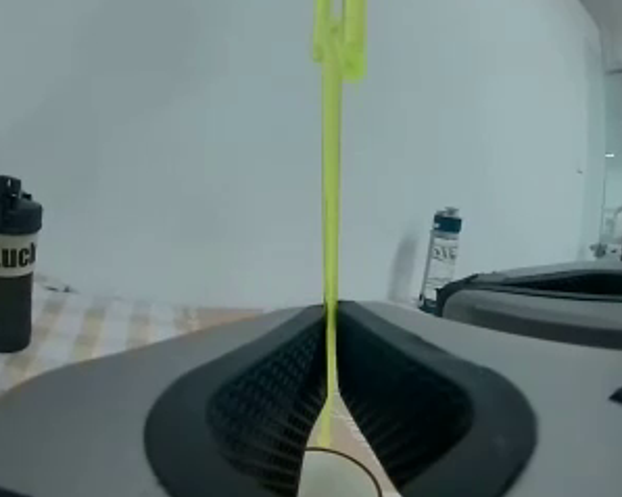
Input: When you look at this picture and think about how far things are from the camera, which would you say is nearer, pixel x=612, y=34 or pixel x=433, y=299?
Output: Pixel x=433, y=299
Input: Along the viewing direction, how far away is pixel x=531, y=197?
Output: 108.3 centimetres
Input: depth of pixel x=138, y=11
Output: 42.3 centimetres
Input: What's the depth of pixel x=255, y=44 in this frame?
Output: 52.8 centimetres
